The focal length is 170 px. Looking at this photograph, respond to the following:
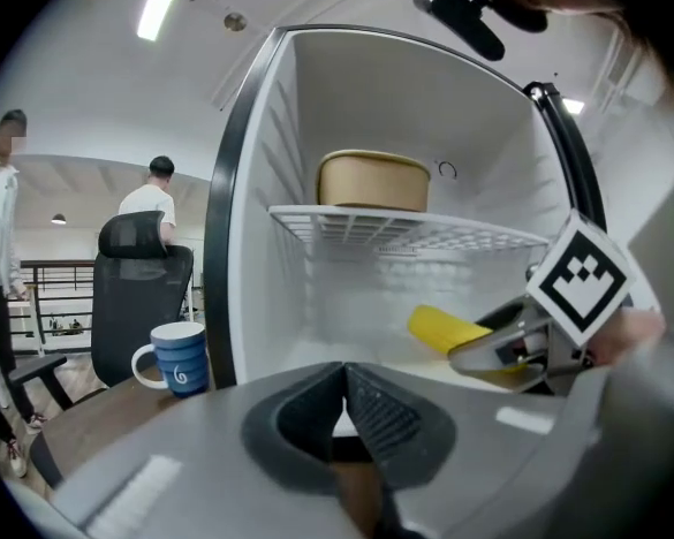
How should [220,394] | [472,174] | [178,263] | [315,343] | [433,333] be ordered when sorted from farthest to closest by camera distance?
[178,263] > [472,174] > [315,343] > [433,333] > [220,394]

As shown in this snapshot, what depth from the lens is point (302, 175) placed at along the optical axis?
0.255 m

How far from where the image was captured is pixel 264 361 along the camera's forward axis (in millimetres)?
127

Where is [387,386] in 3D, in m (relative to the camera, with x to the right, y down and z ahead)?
(0.025, 0.057, 0.073)

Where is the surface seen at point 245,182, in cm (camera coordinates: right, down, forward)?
(-6.2, -5.9, 10.4)

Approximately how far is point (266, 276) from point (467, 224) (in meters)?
0.192

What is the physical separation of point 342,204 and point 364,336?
0.223 m

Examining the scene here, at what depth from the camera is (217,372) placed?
3.92 inches

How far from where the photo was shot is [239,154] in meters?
0.102

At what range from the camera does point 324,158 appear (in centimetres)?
14.1

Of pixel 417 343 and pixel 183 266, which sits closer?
pixel 417 343

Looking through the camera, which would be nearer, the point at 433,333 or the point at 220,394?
the point at 220,394

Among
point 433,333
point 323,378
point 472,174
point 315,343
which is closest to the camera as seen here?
point 323,378

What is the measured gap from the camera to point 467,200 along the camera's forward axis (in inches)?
12.47

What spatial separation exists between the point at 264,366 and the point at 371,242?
0.238 meters

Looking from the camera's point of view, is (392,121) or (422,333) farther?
(392,121)

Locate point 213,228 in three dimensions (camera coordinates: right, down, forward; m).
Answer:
(-0.081, -0.028, 0.100)

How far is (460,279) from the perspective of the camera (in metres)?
0.318

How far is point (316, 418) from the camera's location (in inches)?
2.95

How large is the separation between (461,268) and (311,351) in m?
0.331

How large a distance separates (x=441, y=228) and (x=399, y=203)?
0.211ft

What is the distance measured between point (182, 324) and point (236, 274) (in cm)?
20.3

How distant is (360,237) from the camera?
0.822 ft
